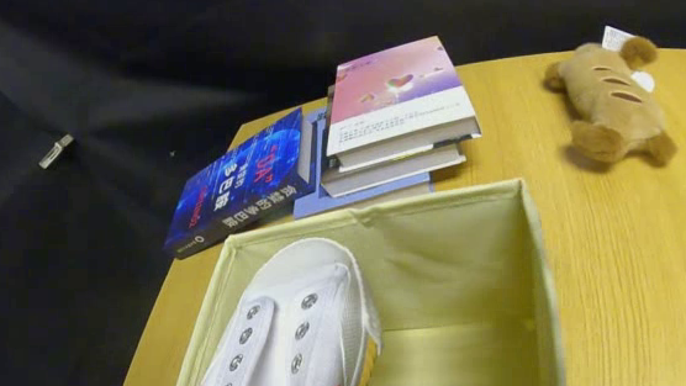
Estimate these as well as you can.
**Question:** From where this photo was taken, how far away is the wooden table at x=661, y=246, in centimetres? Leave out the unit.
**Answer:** 27.9

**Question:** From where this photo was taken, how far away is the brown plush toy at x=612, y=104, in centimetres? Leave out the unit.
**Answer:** 34.6

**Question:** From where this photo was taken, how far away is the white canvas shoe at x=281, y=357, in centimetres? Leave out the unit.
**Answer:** 15.0

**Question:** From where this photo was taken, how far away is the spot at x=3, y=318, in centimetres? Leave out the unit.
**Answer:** 59.8

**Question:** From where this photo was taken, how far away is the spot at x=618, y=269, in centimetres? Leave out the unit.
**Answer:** 28.6

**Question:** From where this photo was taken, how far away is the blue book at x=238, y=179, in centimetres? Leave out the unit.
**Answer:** 54.2

